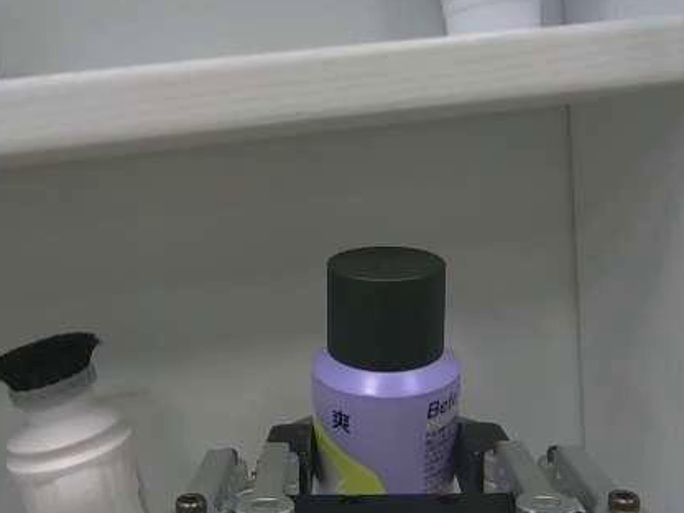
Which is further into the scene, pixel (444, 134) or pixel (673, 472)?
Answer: pixel (444, 134)
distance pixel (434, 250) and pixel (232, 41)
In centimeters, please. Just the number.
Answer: 10.9
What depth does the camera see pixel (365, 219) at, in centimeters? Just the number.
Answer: 24.8
